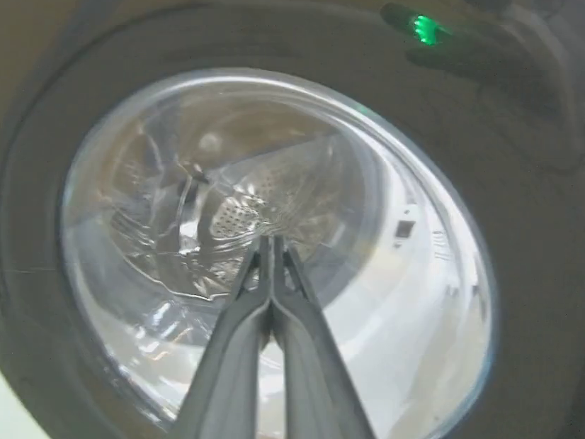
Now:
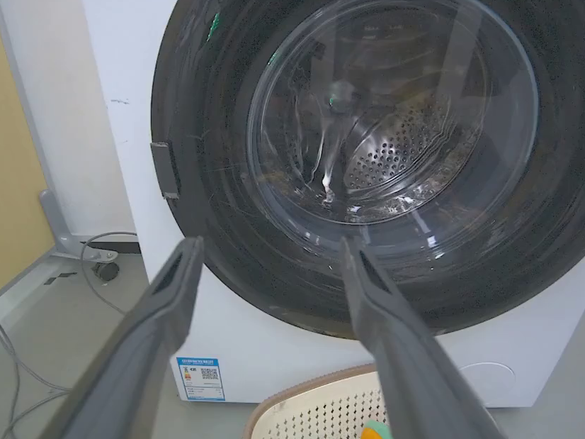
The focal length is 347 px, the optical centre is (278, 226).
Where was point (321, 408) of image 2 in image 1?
out of view
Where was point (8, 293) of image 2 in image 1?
out of view
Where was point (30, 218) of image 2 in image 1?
out of view
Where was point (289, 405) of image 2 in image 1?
out of view
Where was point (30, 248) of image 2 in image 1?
out of view
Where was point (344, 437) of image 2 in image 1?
out of view
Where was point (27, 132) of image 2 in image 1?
out of view
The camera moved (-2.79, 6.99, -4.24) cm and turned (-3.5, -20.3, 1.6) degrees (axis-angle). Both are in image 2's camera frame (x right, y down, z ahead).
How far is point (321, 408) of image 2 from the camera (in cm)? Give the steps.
In image 1: out of view, so can't triangulate
Depth ≈ 50.6 cm
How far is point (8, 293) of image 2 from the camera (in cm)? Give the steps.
In image 1: out of view, so can't triangulate
Depth ≈ 90.1 cm
